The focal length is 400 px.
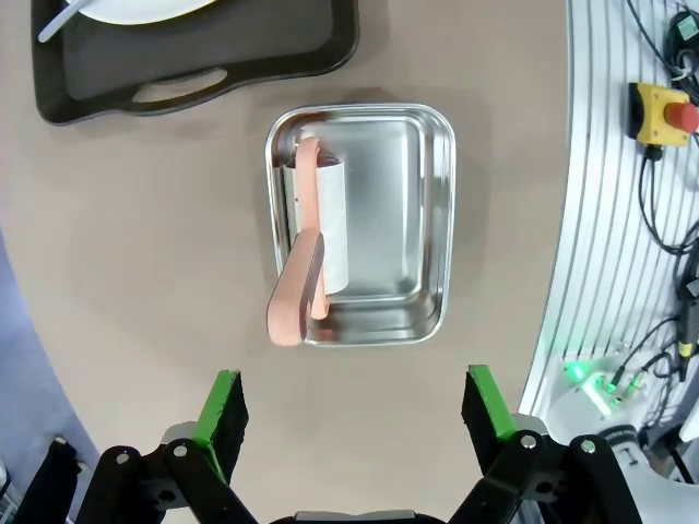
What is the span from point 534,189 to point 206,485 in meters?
0.333

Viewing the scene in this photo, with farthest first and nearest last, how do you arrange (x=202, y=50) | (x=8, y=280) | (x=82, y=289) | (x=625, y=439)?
1. (x=8, y=280)
2. (x=625, y=439)
3. (x=82, y=289)
4. (x=202, y=50)

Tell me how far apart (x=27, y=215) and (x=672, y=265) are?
91.5 centimetres

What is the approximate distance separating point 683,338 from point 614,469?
72.8cm

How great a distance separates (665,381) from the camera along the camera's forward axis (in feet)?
1.941

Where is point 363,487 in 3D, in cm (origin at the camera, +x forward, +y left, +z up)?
(48.8, -2.1, -30.1)

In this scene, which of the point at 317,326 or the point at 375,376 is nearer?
the point at 317,326

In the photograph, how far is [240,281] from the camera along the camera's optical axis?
1.173ft

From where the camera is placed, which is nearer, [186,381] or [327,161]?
[327,161]

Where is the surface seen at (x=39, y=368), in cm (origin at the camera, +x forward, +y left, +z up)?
(154.9, 157.9, -51.3)

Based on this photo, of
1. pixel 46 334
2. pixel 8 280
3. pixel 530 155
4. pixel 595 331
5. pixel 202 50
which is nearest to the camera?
pixel 202 50

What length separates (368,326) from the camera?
332mm

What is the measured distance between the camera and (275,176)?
0.261 m

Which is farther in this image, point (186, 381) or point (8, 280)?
point (8, 280)

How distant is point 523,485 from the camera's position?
3.07 inches

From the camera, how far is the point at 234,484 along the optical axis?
19.33 inches

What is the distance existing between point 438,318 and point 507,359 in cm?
14.6

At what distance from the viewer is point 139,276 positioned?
356 millimetres

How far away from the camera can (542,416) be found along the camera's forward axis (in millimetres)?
617

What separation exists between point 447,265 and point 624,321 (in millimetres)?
485

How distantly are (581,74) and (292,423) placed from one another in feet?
1.840

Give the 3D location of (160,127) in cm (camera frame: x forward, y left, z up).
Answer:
(29.8, 16.1, 12.1)

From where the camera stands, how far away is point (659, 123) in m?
0.366
